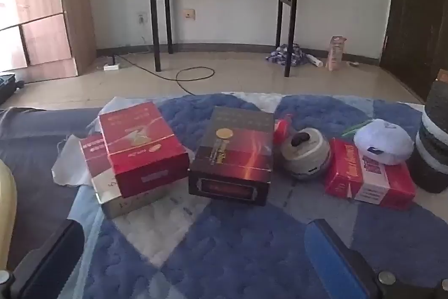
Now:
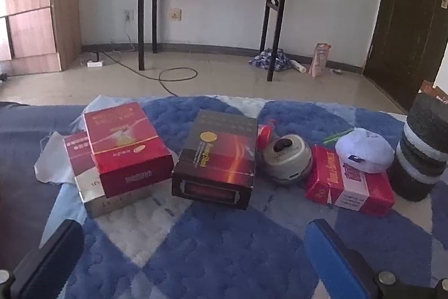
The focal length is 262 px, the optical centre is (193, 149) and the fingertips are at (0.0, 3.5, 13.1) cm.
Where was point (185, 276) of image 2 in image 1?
[203, 275]
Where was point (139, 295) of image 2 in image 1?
[157, 295]
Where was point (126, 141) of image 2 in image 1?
[141, 141]
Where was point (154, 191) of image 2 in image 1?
[171, 190]
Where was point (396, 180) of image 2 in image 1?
[416, 171]
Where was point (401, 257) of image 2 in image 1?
[422, 252]
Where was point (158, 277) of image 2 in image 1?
[176, 277]
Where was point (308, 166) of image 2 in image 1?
[326, 160]
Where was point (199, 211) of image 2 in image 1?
[218, 209]
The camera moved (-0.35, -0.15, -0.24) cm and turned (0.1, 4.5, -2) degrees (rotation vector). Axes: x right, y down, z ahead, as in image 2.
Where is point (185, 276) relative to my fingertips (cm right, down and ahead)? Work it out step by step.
In image 1: (203, 275)
Lens distortion: too large to triangulate
Depth ≈ 16.8 cm
Right of the camera ≈ -0.6 cm
Down from the camera ≈ 8.9 cm
Offset = (right, down, depth) − fingertips = (-0.6, 8.9, 16.8) − (0.0, 3.5, 13.1) = (-0.6, 5.4, 3.7) cm
Would closing now pinch that exact spot? no
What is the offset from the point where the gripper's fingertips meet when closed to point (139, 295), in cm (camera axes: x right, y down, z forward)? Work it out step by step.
In image 1: (157, 295)
Lens distortion: too large to triangulate
Depth ≈ 15.6 cm
Right of the camera ≈ -3.7 cm
Down from the camera ≈ 9.9 cm
Offset = (right, down, depth) − fingertips = (-3.7, 9.9, 15.6) − (0.0, 3.5, 13.1) = (-3.7, 6.4, 2.5) cm
Would closing now pinch that exact spot? no
